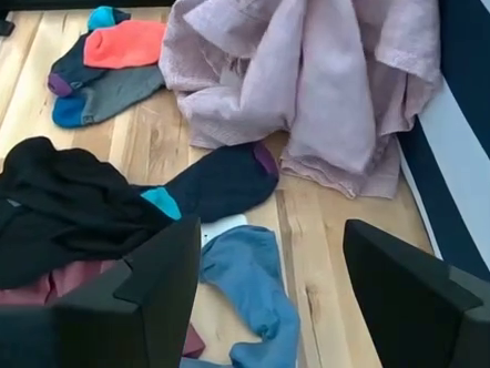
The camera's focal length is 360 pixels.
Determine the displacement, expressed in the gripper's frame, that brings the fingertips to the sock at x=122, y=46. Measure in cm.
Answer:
16.4 cm left, 4.5 cm up, 39.4 cm forward
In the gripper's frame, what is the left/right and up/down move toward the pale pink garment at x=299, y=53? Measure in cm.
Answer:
3.9 cm right, 4.2 cm up
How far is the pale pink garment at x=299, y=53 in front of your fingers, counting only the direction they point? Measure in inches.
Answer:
Around 8.9 in
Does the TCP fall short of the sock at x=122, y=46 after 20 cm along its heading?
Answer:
Yes
